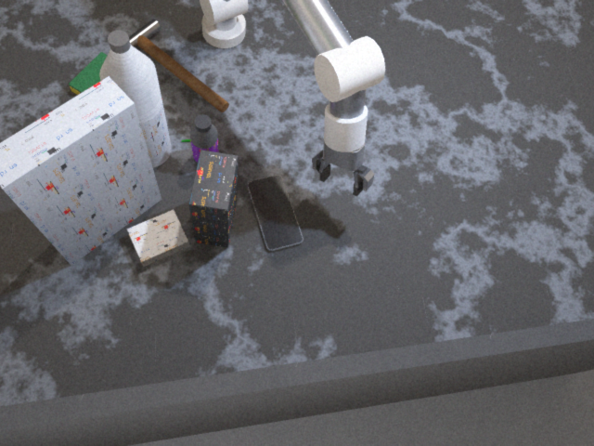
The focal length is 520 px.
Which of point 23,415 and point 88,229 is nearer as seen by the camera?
point 23,415

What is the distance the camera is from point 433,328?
956mm

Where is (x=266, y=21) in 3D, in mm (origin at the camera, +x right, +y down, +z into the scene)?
(-70, -462, 1193)

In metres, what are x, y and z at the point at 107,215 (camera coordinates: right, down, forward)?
(-0.327, -0.014, 0.881)

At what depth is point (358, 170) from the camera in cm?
89.6

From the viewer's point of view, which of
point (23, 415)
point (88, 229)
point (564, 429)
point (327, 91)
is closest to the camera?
point (23, 415)

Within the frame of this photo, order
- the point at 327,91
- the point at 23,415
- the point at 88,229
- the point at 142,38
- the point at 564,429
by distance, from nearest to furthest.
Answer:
the point at 23,415, the point at 327,91, the point at 88,229, the point at 142,38, the point at 564,429

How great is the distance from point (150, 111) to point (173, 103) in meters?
0.227

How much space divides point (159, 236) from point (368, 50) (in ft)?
1.573

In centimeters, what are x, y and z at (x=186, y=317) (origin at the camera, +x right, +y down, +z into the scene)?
(-19.6, 16.6, 91.0)

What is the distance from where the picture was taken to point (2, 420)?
44.0cm

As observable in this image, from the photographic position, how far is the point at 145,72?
79.9cm

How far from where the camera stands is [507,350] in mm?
518

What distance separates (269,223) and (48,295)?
416 mm

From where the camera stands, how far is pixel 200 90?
3.519 ft

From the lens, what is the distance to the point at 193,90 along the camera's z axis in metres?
1.097

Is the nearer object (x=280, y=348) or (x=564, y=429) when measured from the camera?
(x=280, y=348)

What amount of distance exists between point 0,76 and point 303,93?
2.093 feet

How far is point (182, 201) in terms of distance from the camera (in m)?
0.995

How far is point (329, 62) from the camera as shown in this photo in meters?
0.748

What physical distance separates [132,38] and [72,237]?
1.600 ft

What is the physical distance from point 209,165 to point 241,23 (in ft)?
1.498

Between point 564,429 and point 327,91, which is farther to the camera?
point 564,429
